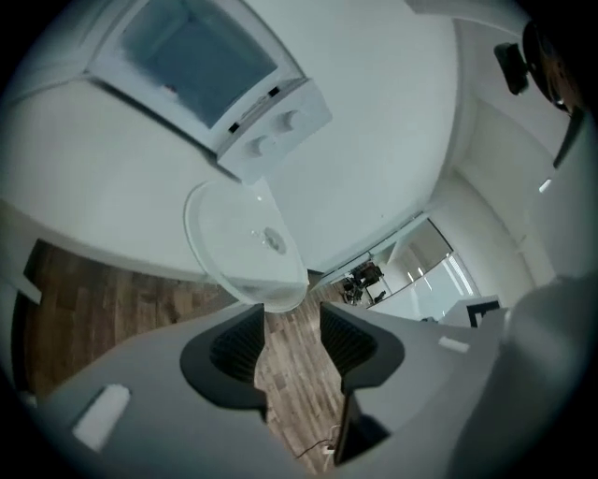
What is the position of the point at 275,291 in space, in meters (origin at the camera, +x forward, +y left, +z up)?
(0.216, 0.036, -0.086)

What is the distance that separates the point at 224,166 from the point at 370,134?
867mm

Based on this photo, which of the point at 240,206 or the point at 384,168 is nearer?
the point at 240,206

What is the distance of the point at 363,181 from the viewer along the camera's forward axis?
3.298 ft

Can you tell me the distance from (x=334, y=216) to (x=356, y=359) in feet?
4.05

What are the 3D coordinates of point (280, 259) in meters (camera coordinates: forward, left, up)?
(0.271, 0.033, -0.043)

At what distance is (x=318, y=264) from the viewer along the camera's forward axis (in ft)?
6.83

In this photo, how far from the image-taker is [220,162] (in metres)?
0.24

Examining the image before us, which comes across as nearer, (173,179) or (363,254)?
(173,179)

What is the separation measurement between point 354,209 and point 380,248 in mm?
1585

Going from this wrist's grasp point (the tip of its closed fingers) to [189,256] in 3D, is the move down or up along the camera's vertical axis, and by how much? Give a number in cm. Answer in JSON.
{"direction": "up", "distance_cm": 3.4}

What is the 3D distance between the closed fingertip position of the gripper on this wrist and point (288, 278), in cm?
14.8

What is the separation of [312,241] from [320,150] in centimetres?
93.5

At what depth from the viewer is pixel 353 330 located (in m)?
0.07

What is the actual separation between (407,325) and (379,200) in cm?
152.3

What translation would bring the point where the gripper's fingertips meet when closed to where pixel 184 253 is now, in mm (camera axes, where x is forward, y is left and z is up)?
(8, 120, 38)

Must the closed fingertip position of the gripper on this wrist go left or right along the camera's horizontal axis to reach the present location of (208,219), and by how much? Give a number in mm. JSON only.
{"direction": "left", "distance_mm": 126}

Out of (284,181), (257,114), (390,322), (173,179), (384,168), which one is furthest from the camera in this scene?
(384,168)

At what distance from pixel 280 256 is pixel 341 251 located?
1.86 metres

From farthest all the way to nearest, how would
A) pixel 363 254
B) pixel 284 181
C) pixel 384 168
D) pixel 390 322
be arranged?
pixel 363 254, pixel 384 168, pixel 284 181, pixel 390 322

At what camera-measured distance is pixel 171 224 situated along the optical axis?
0.12 m

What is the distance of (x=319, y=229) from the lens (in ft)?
4.31

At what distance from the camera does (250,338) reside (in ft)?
0.29

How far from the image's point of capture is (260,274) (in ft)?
0.64

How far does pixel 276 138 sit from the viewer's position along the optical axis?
0.24m

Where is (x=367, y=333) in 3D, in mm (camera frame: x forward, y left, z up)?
(62, -37, -51)

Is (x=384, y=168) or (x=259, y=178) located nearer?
(x=259, y=178)
